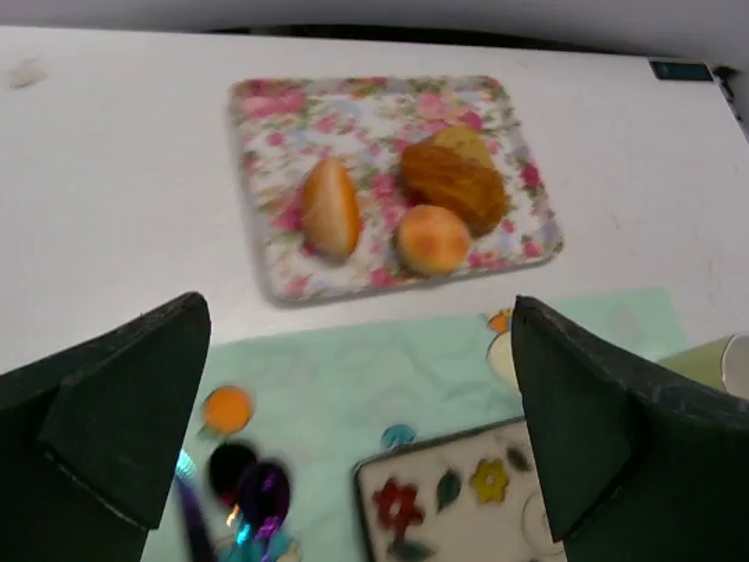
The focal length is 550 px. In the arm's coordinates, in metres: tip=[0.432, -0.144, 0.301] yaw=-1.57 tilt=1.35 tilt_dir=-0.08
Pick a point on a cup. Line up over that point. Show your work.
Cup: at (741, 365)
Where the gripper would land: (244, 433)
Gap right in the image ~ 0.358 m
Gap up in the image ~ 0.051 m
Image right, in the arm's axes = (cos(yaw), sin(yaw)) = (cos(-1.57), sin(-1.57)) = (0.001, -1.000)
Image up, in the arm's axes = (-sin(yaw), cos(yaw)) = (1.000, 0.001)
Move = gap right * image right + gap up * image up = 0.358 * (0.001, -1.000) + 0.051 * (1.000, 0.001) = (0.051, -0.358) m
Goal = tip + move = (0.432, -0.144) + (0.051, -0.358) = (0.483, -0.502) m
Length of the move = sqrt(0.051**2 + (-0.358)**2) = 0.362 m
Lined up before moving (within 0.02 m)? 0.362 >= 0.02, so no
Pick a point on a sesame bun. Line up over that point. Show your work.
Sesame bun: at (432, 234)
Where the gripper would land: (244, 433)
Gap right in the image ~ 0.132 m
Gap up in the image ~ 0.158 m
Image right, in the arm's axes = (cos(yaw), sin(yaw)) = (cos(-1.57), sin(-1.57)) = (0.001, -1.000)
Image up, in the arm's axes = (-sin(yaw), cos(yaw)) = (1.000, 0.001)
Move = gap right * image right + gap up * image up = 0.132 * (0.001, -1.000) + 0.158 * (1.000, 0.001) = (0.158, -0.132) m
Goal = tip + move = (0.432, -0.144) + (0.158, -0.132) = (0.590, -0.276) m
Length of the move = sqrt(0.158**2 + (-0.132)**2) = 0.206 m
Lined up before moving (within 0.02 m)? 0.206 >= 0.02, so no
